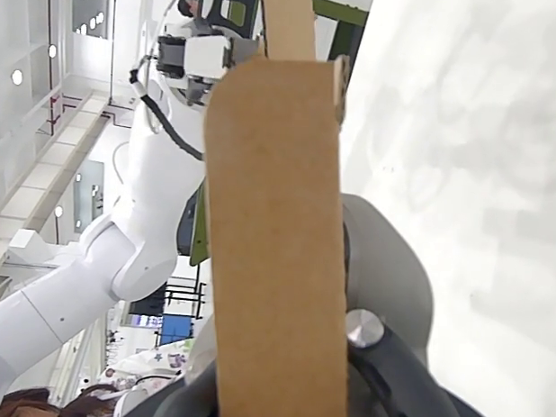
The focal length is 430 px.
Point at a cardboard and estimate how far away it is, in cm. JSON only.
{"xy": [271, 114], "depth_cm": 7.3}
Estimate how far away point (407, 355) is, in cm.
8.7
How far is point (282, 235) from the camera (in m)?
0.074
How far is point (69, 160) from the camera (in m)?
6.196
